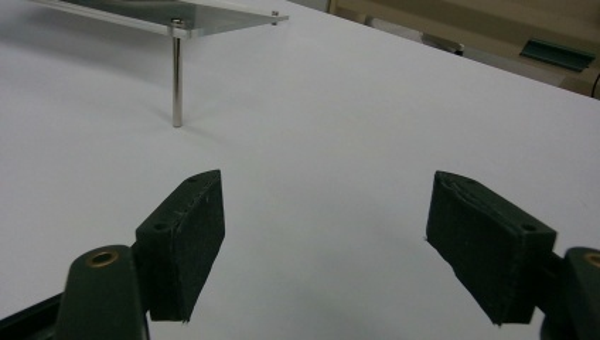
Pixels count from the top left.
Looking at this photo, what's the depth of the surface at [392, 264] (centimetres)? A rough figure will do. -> 16 cm
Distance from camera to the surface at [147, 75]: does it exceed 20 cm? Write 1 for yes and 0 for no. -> 1
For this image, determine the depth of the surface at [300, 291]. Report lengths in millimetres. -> 144 mm
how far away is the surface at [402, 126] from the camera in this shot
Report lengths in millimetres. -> 252 mm
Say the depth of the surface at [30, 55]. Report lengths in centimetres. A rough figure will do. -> 26 cm
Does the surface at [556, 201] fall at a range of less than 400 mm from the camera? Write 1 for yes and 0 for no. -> 1
